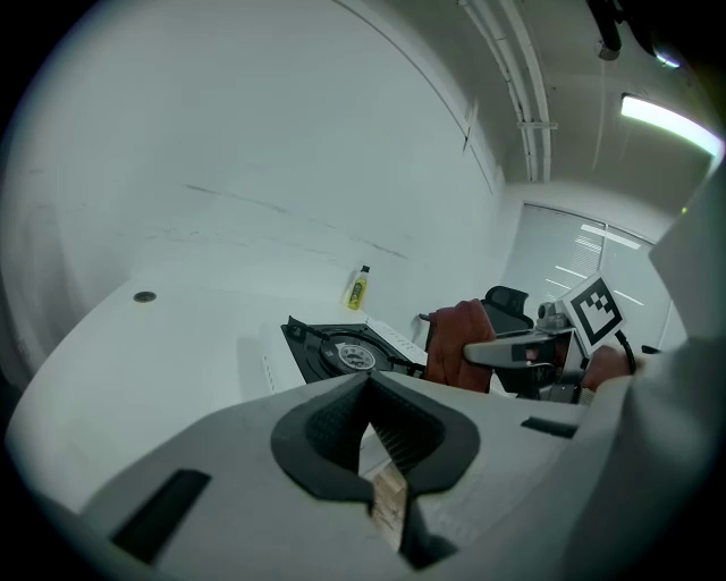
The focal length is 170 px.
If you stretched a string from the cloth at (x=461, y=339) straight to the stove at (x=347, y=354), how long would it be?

7.5 inches

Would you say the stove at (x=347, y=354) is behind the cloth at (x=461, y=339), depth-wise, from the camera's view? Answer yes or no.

yes

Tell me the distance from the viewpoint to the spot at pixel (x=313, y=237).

24.7 inches

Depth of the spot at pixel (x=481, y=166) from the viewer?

47.5 inches

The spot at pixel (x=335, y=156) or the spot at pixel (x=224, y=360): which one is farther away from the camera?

the spot at pixel (x=335, y=156)

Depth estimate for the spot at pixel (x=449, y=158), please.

36.0 inches

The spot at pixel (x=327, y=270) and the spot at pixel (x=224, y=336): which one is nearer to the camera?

the spot at pixel (x=224, y=336)

